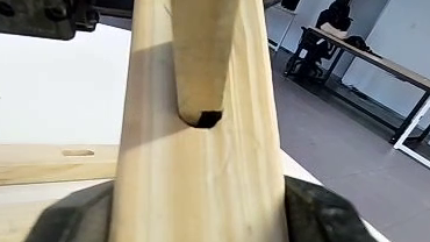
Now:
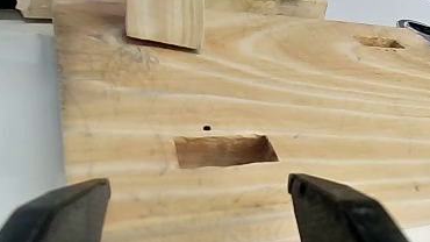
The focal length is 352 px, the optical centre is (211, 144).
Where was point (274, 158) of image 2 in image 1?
out of view
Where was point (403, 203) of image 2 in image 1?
out of view
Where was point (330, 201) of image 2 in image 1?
on the gripper
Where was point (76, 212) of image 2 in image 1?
on the gripper
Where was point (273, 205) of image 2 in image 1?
out of view
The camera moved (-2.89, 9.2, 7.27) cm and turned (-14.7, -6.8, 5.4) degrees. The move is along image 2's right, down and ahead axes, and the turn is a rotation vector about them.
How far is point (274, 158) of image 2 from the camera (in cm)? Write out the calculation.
In image 1: out of view, so can't triangulate
Depth ≈ 13.4 cm
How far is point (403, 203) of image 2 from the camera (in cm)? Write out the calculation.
In image 1: out of view, so can't triangulate
Depth ≈ 15.0 cm
